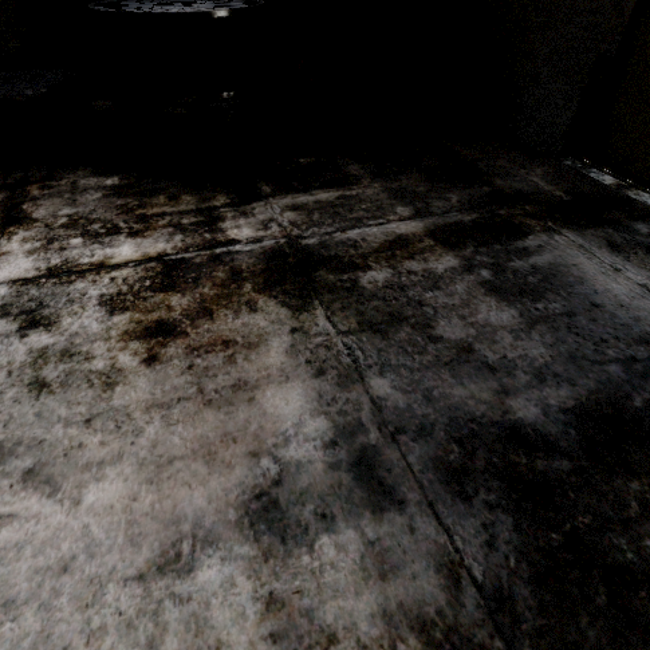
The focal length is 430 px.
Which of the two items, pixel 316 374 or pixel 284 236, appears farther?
pixel 284 236

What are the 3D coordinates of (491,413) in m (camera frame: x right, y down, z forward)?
(1.03, 0.54, 2.87)

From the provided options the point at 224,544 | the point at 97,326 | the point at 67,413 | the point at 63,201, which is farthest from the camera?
the point at 63,201

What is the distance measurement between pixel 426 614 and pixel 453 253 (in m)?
2.99

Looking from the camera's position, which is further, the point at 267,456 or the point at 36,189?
the point at 36,189

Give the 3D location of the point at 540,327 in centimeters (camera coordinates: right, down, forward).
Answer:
(164, 0, 349)

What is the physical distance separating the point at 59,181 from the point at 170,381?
3.79 m

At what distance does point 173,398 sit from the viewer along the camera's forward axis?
2.78m

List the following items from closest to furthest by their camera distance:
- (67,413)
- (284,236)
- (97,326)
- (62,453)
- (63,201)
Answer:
(62,453)
(67,413)
(97,326)
(284,236)
(63,201)

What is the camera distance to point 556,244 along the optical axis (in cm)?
439

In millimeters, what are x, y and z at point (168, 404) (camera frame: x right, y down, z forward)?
(-1023, 502, 2747)

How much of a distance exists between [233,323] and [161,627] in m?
1.91

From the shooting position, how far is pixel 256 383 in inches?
115

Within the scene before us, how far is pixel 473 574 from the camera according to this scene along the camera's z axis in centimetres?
220

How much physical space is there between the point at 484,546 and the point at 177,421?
70.8 inches

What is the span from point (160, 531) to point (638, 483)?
2.58 m

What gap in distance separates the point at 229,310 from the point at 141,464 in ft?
4.49

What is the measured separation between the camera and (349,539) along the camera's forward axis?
226 centimetres

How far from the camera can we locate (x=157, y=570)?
2086 mm

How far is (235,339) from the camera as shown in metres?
3.19

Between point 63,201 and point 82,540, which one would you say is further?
point 63,201

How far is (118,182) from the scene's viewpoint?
5004mm

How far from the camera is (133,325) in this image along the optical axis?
3239 millimetres
